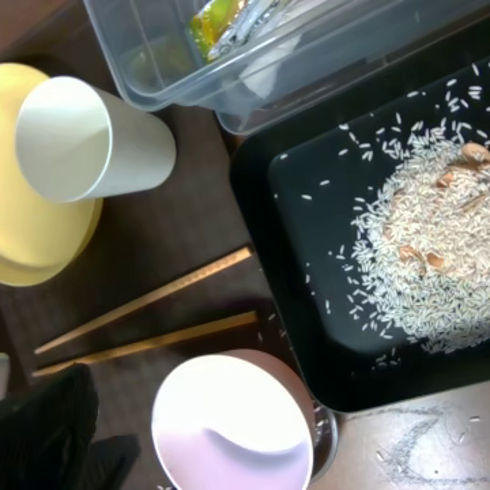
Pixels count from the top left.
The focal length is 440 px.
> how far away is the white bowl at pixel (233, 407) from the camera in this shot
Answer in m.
I'd say 0.339 metres.
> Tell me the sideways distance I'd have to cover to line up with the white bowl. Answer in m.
Should be 0.059 metres left.
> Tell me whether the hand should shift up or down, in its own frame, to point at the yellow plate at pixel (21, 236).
You'd move down.
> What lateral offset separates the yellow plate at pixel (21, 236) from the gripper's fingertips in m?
0.259 metres left.
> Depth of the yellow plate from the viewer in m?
About 0.392 metres.
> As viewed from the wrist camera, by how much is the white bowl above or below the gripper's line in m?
That's 0.185 metres down, gripper frame.
